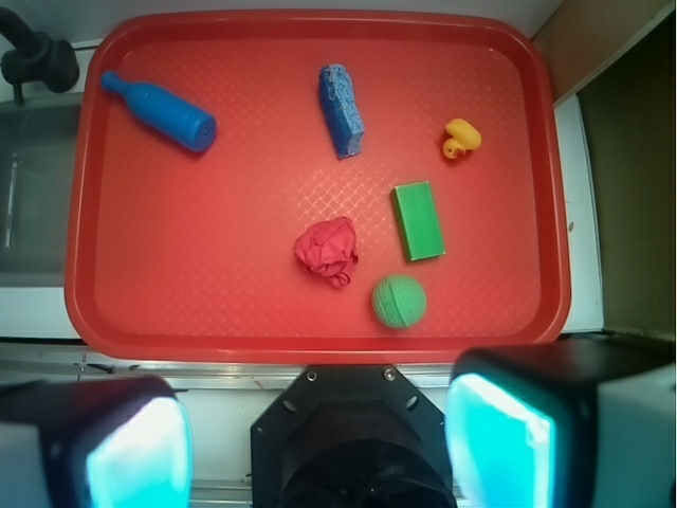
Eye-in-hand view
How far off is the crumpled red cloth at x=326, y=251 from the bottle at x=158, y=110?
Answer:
0.18 m
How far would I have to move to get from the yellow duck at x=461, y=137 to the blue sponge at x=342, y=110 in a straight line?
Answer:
Somewhere around 0.10 m.
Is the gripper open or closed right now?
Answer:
It's open.
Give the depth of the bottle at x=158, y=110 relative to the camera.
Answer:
Its depth is about 0.27 m.
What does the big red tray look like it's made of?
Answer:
It looks like it's made of textured plastic.
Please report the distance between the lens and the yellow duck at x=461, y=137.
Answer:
Roughly 0.27 m from the viewpoint.
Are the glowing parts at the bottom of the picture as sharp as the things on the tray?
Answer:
No, they're blurry and overexposed.
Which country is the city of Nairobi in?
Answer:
Kenya
